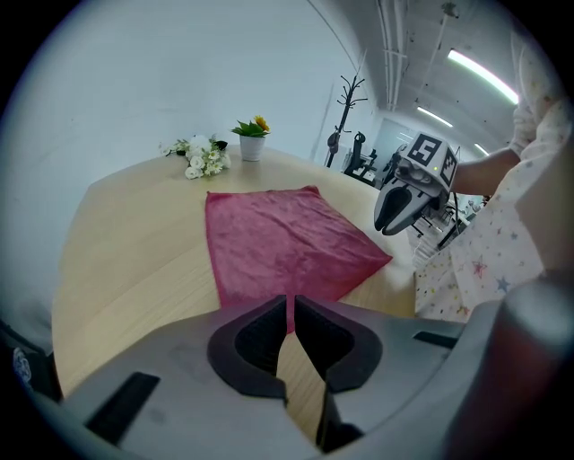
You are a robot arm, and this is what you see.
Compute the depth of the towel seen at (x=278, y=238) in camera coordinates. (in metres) ~0.215 m
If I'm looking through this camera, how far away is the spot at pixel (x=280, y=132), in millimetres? ~1006 mm
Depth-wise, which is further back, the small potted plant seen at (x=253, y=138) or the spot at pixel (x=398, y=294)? the small potted plant seen at (x=253, y=138)
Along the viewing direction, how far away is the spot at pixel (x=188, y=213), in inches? ~8.6 in
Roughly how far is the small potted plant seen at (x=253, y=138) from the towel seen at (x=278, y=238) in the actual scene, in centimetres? ~43.8 cm
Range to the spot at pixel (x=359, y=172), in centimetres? ~203.7 cm
